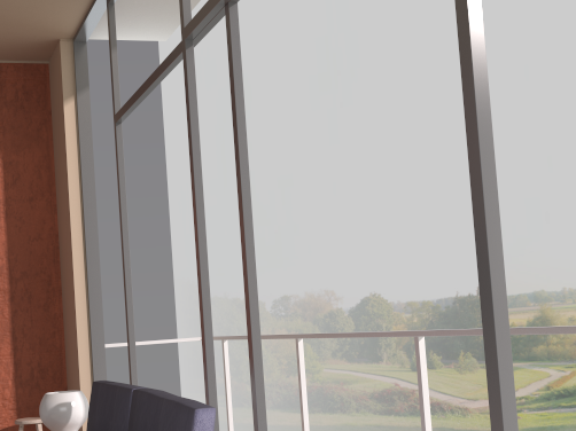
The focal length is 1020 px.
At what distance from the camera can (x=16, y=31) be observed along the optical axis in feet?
21.8

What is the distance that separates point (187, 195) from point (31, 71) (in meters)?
17.8

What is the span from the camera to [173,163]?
25.3 m

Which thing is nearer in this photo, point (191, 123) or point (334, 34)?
point (191, 123)

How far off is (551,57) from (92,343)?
17834mm

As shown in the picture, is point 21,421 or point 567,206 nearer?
point 21,421

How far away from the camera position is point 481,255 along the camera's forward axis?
2.18 metres

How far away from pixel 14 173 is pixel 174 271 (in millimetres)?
17929

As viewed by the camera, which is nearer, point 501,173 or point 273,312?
point 501,173

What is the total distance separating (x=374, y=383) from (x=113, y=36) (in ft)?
59.7

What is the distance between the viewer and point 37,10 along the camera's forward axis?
6.25m

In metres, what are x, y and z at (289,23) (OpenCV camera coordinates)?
(0.03, -4.59, 24.54)

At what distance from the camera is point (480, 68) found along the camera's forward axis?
7.22 feet

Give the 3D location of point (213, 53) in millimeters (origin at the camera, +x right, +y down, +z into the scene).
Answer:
(-1826, -3984, 25137)

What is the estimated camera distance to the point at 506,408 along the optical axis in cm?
212

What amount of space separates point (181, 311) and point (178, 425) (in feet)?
72.7

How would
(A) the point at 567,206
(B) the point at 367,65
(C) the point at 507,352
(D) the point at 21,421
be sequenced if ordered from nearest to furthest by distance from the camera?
(C) the point at 507,352 < (D) the point at 21,421 < (A) the point at 567,206 < (B) the point at 367,65

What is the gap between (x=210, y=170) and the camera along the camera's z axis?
24934 millimetres

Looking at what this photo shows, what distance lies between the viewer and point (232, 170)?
24751 millimetres

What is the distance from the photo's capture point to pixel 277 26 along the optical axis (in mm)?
24648

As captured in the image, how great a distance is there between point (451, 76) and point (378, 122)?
1939mm

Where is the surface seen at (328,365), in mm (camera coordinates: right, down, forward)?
(945, 3489, 23616)

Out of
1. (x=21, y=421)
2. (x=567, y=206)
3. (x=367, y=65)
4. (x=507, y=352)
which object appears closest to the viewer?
(x=507, y=352)
